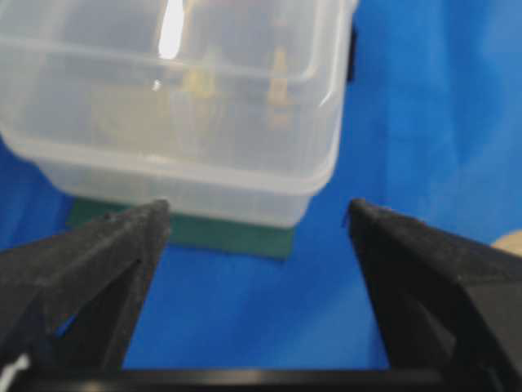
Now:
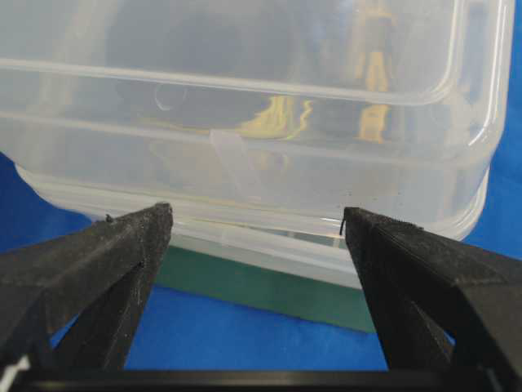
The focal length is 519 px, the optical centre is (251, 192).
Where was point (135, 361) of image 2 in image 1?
hidden
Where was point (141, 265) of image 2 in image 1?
on the gripper
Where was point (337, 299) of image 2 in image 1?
[259, 235]
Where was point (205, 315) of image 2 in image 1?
hidden
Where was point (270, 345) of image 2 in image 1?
[206, 274]
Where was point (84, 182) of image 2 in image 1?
[46, 137]
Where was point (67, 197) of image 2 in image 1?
[32, 149]
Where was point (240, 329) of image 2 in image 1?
[180, 264]
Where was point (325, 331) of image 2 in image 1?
[251, 261]
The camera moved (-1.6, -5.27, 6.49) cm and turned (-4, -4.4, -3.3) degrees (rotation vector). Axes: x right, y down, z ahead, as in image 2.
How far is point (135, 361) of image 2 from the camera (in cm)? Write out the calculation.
In image 1: hidden, so can't triangulate
Depth: about 27.5 cm
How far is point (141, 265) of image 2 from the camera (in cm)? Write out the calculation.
In image 1: it moves with the camera, so can't triangulate
Depth: about 14.2 cm
